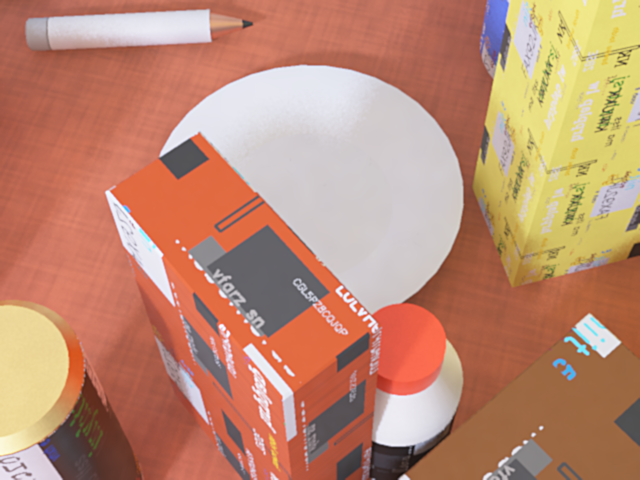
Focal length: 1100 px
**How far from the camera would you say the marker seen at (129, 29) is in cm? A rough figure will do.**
Somewhere near 57 centimeters.

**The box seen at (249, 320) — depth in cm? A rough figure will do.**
The box seen at (249, 320) sits about 31 centimeters away.

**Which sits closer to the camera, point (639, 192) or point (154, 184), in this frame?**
It's point (154, 184).

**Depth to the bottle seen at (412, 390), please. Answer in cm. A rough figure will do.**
38 centimeters.

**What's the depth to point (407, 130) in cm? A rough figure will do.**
The camera is 53 centimeters from point (407, 130).

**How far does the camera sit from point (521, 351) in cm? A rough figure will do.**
That's 49 centimeters.

